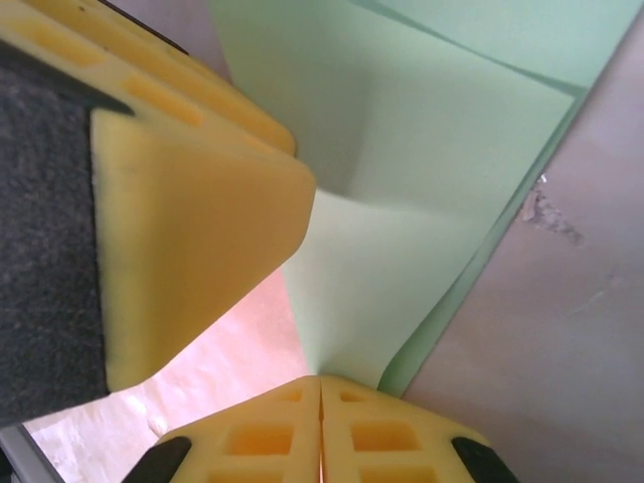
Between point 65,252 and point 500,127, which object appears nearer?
point 65,252

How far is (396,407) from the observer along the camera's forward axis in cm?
7.3

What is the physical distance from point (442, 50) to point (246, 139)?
38mm

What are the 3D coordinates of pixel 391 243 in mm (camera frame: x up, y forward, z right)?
(1, 79, 14)

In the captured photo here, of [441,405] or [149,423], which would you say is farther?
[149,423]

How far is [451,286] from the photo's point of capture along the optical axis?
7.3 centimetres

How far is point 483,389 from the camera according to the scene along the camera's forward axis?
0.236ft

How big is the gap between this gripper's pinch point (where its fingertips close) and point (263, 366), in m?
0.021

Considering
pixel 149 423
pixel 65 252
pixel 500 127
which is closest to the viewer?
pixel 65 252

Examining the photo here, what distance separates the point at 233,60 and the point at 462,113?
58 mm

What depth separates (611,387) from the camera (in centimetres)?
6.0

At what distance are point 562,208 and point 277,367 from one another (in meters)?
0.075

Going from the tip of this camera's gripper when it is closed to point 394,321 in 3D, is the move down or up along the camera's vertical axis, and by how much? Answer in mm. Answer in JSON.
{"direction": "up", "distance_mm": 20}

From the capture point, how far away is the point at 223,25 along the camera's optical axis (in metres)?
0.097

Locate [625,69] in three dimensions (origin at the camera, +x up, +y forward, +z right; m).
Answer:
(0.024, 0.054, 0.042)

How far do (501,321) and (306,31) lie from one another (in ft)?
0.228

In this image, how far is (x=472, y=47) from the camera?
6.5cm

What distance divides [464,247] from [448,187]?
0.036 feet

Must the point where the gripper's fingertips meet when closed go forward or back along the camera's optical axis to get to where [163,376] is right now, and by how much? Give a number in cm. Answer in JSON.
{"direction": "forward", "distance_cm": 4.3}

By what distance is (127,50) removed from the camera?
66mm

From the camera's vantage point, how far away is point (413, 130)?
0.073 m

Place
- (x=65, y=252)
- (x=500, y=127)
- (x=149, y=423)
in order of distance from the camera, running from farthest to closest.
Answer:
(x=149, y=423), (x=500, y=127), (x=65, y=252)

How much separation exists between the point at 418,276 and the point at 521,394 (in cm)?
2.7

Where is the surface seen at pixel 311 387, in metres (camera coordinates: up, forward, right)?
(-0.030, 0.082, -0.002)

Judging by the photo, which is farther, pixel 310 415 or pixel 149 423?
pixel 149 423

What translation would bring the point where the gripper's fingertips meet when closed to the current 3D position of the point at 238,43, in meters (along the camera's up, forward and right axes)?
(0.084, 0.001, -0.021)

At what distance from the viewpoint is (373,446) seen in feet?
0.234
